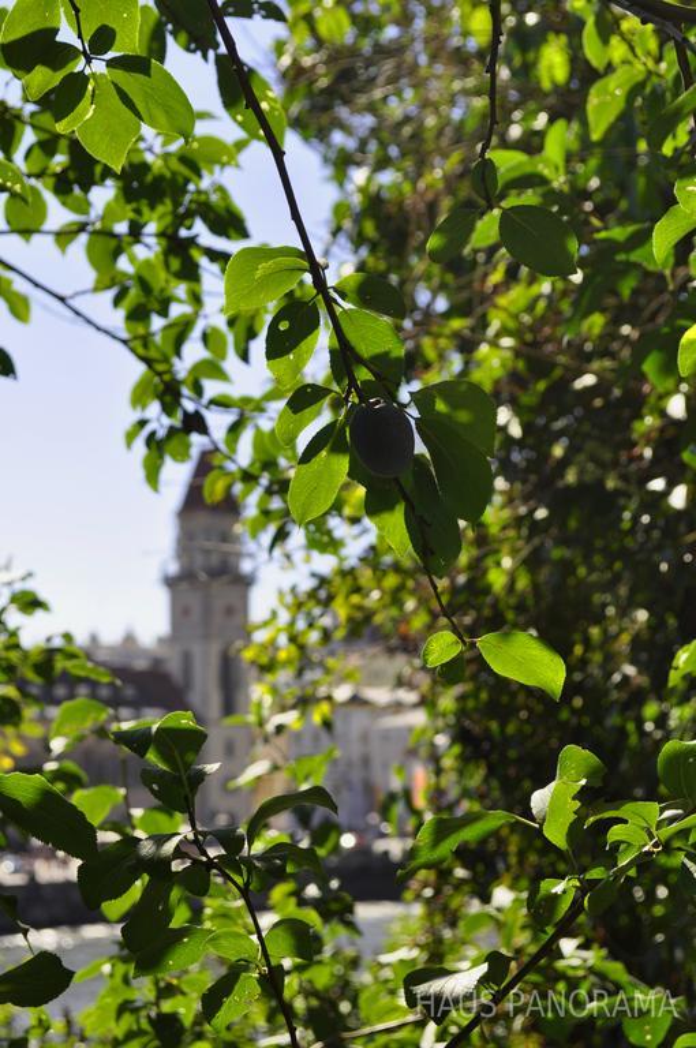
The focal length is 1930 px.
Estimate depth: the green leaf at <430, 520>.
Answer: Roughly 74.8 centimetres.
